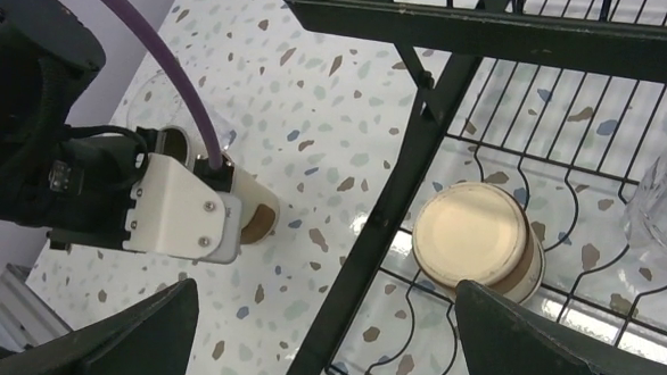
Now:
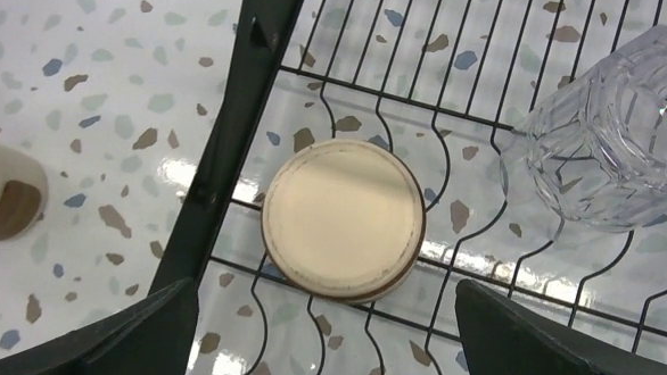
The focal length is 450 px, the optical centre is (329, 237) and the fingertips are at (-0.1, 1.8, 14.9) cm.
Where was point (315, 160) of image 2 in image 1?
[452, 195]
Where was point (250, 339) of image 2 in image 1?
[400, 335]
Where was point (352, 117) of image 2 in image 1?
[501, 173]
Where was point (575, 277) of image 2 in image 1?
out of view
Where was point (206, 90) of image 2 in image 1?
[391, 151]
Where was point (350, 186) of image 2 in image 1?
[473, 214]
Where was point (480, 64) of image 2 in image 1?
[616, 129]
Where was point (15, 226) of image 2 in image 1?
[257, 236]
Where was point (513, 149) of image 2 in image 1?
[634, 200]
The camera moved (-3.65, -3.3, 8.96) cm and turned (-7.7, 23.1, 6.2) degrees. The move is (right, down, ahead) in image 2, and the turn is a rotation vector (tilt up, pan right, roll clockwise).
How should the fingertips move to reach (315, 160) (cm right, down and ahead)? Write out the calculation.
Match in image 1: (452, 195)
Lens distortion: small
Corrected for the turn = (452, 195) rotated by (7.7, -23.1, -6.2) degrees = (259, 131)
Disparity in x = 259 - 315 = -56 px
Pixels from centre = 259 - 329 = -70 px
Depth = (focal length × move right - pixels from centre × move ahead) / disparity = (450 × (-3.65) - (-70) × 8.96) / (-56) = (-1642.5 - (-627.2)) / (-56) = -1015.3 / (-56) = 18.1 cm
Right of the camera = (x - centre x) × depth / focal length = (315 - 329) × 18.1 / 450 = -0.6 cm
Down from the camera = (y - centre y) × depth / focal length = (160 - 237) × 18.1 / 450 = -3.1 cm
Offset = (right, down, depth) - fingertips = (-0.6, -3.1, 18.1) - (-0.1, 1.8, 14.9) = (-0.5, -4.9, 3.2) cm
Between the fingers? no
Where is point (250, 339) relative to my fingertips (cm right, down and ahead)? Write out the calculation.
Match in image 1: (400, 335)
Lens distortion: small
Corrected for the turn = (400, 335) rotated by (7.7, -23.1, -6.2) degrees = (223, 275)
Disparity in y = 275 - 339 = -64 px
Pixels from centre = 275 - 237 = 38 px
Depth = (focal length × move down - pixels from centre × move ahead) / disparity = (450 × (-3.3) - 38 × 8.96) / (-64) = (-1485 - 340.48) / (-64) = -1825.48 / (-64) = 28.5 cm
Right of the camera = (x - centre x) × depth / focal length = (250 - 329) × 28.5 / 450 = -5.0 cm
Down from the camera = (y - centre y) × depth / focal length = (339 - 237) × 28.5 / 450 = 6.5 cm
Offset = (right, down, depth) - fingertips = (-5.0, 6.5, 28.5) - (-0.1, 1.8, 14.9) = (-4.9, 4.7, 13.6) cm
Between the fingers? no
